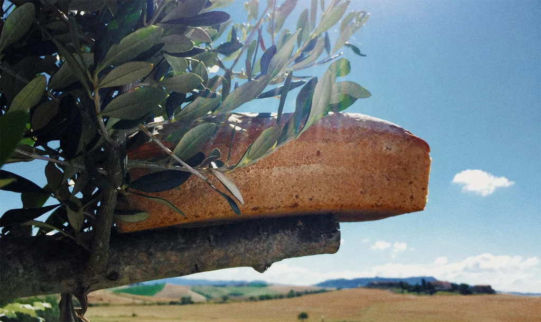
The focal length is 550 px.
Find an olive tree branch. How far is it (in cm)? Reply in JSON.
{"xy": [172, 154], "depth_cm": 45.7}
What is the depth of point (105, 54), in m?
0.40
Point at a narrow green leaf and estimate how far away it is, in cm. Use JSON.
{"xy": [135, 102], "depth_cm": 41.4}
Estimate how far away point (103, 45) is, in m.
0.39
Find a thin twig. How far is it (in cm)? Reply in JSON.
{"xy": [53, 160], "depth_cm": 45.2}
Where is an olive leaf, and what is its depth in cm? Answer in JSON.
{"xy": [201, 19], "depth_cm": 48.0}
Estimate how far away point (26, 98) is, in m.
0.42
